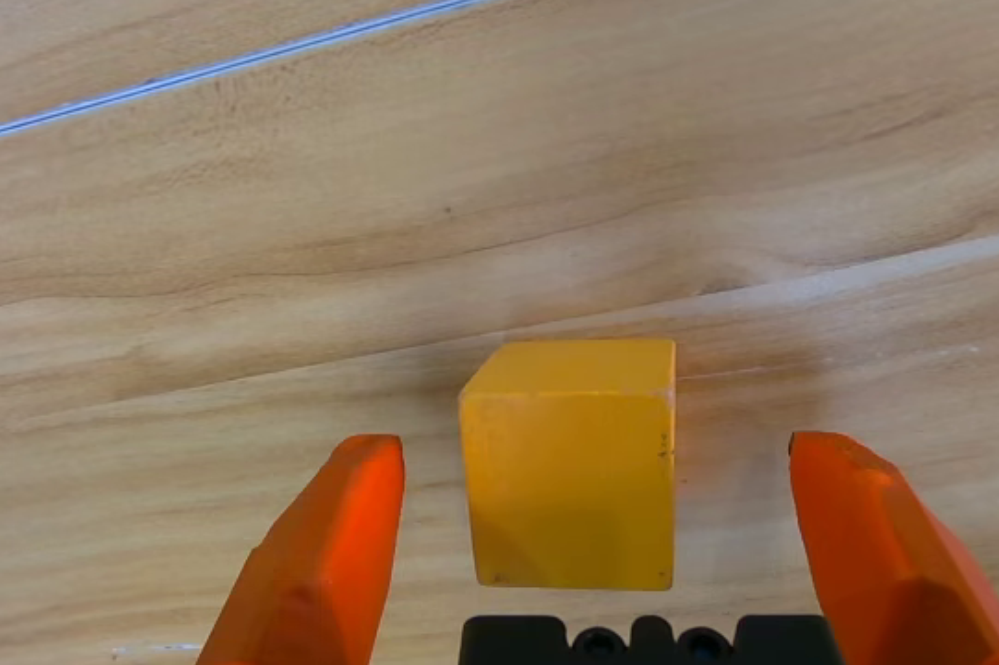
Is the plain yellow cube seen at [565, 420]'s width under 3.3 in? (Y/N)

Y

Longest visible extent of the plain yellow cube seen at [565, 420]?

2.0 in

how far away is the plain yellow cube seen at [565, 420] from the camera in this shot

4.8 in

